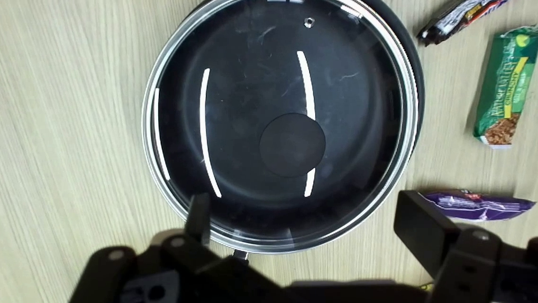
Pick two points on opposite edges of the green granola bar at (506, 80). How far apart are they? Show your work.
Physical size ≈ 13.2 cm
Edge pixels: (491, 146), (520, 27)
Size in the image = √((520 - 491)² + (146 - 27)²) = 122 px
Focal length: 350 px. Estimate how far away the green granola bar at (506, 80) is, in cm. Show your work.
Distance from the camera = focal length × physical size / size in the image = 350 × 13.2 / 122 = 37.9 cm
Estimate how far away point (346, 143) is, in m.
0.424
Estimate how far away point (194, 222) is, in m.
0.130
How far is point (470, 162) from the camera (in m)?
0.437
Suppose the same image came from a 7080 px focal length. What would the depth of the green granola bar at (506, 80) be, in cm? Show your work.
Distance from the camera = focal length × physical size / size in the image = 7080 × 13.2 / 122 = 766.0 cm
